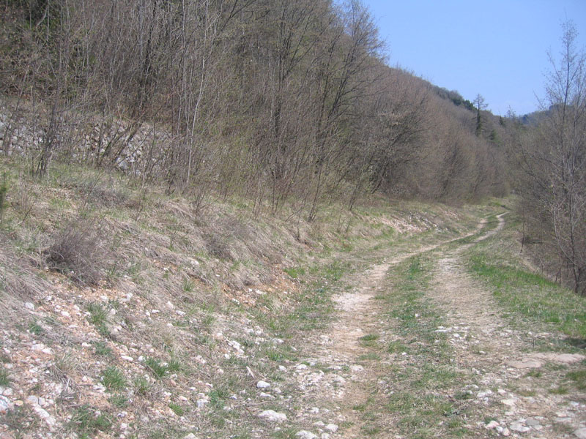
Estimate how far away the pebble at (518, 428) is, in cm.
379.7
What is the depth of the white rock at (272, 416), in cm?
430.9
